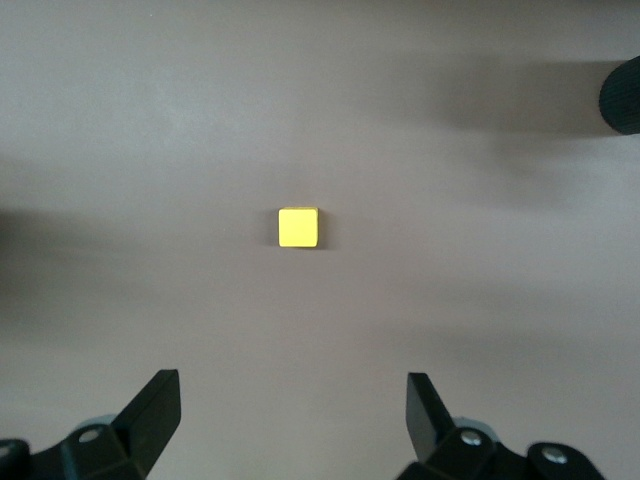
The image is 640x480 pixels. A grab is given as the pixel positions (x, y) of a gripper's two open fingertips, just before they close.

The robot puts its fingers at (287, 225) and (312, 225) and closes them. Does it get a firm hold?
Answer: No

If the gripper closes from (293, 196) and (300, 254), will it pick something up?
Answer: Yes

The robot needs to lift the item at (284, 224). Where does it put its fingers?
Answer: [[276, 225], [324, 225]]

